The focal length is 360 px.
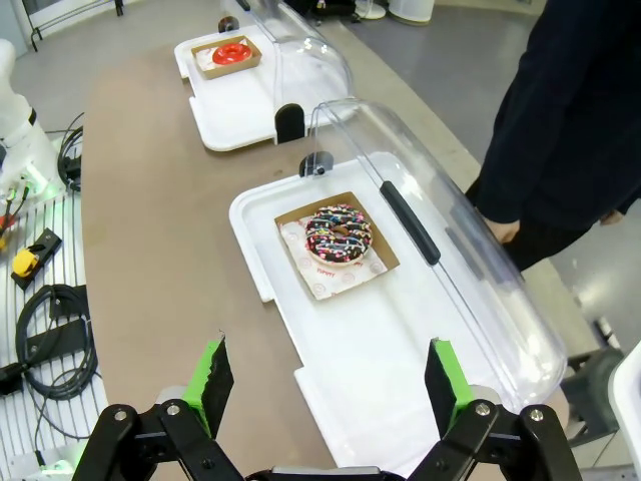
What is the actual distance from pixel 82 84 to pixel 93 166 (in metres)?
2.238

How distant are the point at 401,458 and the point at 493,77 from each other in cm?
286.1

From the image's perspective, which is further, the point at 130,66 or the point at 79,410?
the point at 130,66

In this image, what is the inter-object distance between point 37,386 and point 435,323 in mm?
715

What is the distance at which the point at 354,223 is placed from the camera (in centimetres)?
50.6

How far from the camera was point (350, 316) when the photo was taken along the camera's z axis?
0.474 metres

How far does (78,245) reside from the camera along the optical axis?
2.203 feet

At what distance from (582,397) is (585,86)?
43.24 inches

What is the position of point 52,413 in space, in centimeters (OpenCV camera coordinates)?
(-49.6, 30.5, 48.7)

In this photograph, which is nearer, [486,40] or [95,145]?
[95,145]

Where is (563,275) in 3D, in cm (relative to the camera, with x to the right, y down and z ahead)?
(125.9, 13.8, 158.7)

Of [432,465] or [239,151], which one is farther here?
[239,151]

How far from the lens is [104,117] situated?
26.33 inches

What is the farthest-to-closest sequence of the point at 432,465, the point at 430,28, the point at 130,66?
the point at 430,28 → the point at 130,66 → the point at 432,465

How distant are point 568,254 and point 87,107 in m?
2.158

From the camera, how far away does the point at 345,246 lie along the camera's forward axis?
0.490m

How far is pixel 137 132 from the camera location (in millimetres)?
643

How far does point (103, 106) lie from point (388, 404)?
829 millimetres

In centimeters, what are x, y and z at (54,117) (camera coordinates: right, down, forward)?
(-181.4, -89.0, 187.6)

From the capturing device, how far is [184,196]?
567 mm

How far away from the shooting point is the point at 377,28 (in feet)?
8.643

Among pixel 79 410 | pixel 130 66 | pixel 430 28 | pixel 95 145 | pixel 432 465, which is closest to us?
pixel 432 465

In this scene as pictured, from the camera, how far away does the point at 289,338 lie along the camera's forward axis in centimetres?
46.3
